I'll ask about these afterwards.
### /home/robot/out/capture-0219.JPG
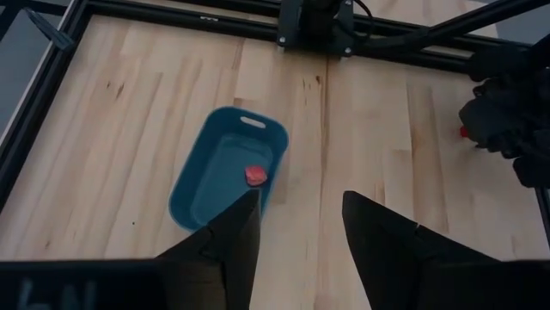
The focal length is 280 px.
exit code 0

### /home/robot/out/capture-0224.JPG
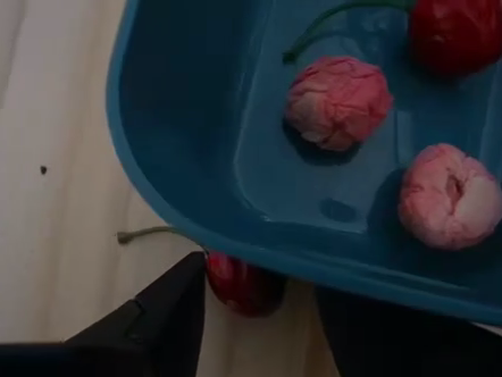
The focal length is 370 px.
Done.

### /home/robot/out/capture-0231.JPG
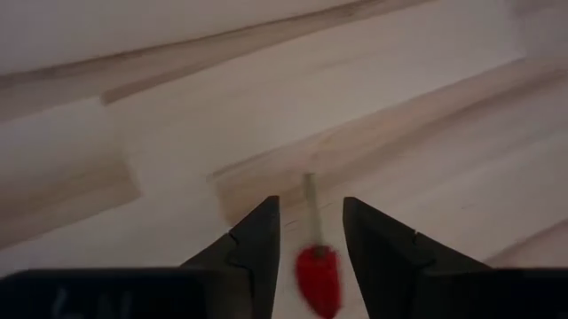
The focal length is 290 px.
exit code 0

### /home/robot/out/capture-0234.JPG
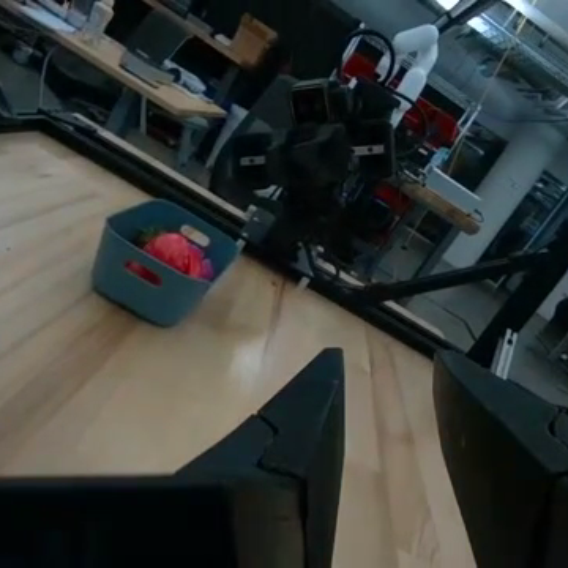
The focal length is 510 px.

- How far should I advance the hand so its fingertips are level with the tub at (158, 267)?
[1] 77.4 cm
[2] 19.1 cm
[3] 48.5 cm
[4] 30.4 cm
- 4
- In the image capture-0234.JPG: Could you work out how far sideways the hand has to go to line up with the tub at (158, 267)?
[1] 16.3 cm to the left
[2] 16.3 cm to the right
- 1
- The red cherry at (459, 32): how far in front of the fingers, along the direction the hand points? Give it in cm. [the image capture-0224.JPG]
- 1.2 cm.
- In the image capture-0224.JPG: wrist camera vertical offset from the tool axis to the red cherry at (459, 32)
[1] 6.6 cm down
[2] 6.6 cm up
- 2
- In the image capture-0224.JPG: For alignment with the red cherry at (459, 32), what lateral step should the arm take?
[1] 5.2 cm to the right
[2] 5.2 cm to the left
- 1
